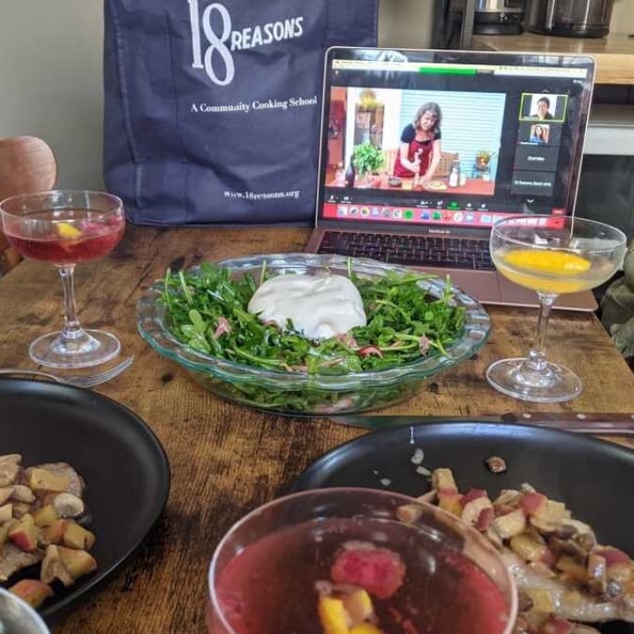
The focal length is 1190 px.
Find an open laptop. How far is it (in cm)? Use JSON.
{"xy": [470, 143], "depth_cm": 127.2}
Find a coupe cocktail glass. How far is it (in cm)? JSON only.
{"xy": [550, 276], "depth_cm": 94.3}
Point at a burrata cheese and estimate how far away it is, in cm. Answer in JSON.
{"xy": [310, 304], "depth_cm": 93.0}
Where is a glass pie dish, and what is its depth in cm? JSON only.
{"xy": [306, 383], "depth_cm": 85.8}
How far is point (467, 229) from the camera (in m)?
1.28
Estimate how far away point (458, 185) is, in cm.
127.8
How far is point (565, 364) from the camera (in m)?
0.99
